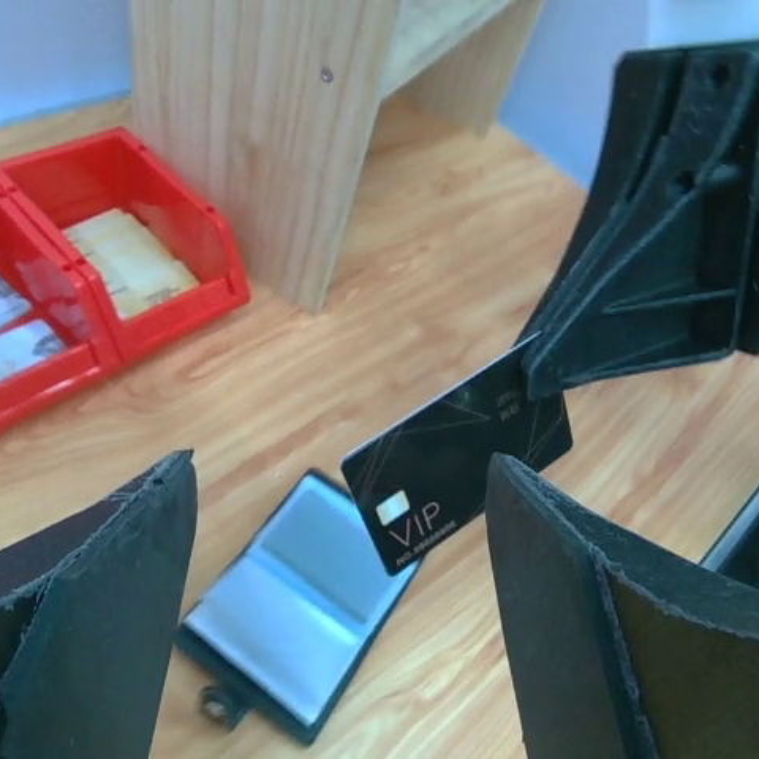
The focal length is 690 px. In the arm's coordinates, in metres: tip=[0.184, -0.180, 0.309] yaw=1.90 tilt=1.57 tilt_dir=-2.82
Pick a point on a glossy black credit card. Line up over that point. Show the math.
Glossy black credit card: at (424, 459)
Spot straight below the gripper: (222, 753)
Offset right in the picture ≈ 0.039 m
Offset up in the picture ≈ 0.040 m
Picture right, in the arm's axes = (cos(yaw), sin(yaw)) = (cos(1.90), sin(1.90)) = (-0.323, 0.946)
Picture up, in the arm's axes = (-sin(yaw), cos(yaw)) = (-0.946, -0.323)
Move = offset right * picture right + offset up * picture up = 0.039 * (-0.323, 0.946) + 0.040 * (-0.946, -0.323) = (-0.050, 0.024) m
Goal = tip + move = (0.184, -0.180) + (-0.050, 0.024) = (0.134, -0.156) m
Length of the move = sqrt((-0.050)^2 + 0.024^2) = 0.055 m
Lined up to begin with (within 0.02 m)? 0.055 >= 0.02, so no
